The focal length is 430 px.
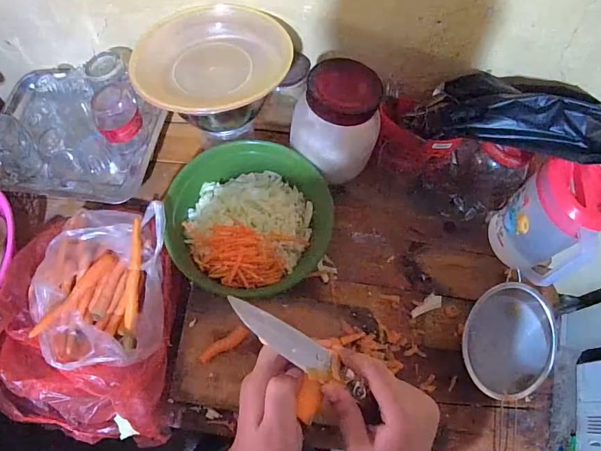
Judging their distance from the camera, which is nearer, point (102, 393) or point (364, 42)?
point (102, 393)

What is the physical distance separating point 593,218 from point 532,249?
120 millimetres

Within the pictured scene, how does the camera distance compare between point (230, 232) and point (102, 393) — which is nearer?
point (102, 393)

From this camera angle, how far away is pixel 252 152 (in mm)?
617

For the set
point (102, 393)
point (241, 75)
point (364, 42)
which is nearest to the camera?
point (102, 393)

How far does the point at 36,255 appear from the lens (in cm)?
58.8

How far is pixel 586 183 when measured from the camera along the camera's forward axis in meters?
0.484

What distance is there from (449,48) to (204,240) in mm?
482

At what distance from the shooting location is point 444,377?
1.973 feet

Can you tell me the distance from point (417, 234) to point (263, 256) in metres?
0.269

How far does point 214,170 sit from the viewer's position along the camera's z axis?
63.5 cm

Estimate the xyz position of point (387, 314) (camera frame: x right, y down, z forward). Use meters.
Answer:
(0.134, 0.133, 0.632)

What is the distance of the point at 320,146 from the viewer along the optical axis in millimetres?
618

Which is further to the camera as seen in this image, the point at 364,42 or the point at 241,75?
the point at 364,42

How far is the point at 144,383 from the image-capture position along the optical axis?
53.2 cm

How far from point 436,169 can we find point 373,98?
0.764ft

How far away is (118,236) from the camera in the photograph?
606 millimetres

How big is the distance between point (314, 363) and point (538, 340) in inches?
18.84

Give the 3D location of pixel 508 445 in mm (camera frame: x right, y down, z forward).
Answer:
(351, 346, 569)

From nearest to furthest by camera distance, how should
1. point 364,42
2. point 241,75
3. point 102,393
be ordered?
point 102,393
point 241,75
point 364,42

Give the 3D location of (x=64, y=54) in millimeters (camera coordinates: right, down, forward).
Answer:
(-469, -369, 722)

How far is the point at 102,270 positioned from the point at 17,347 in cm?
19.2

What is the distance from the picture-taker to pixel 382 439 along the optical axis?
0.281 m
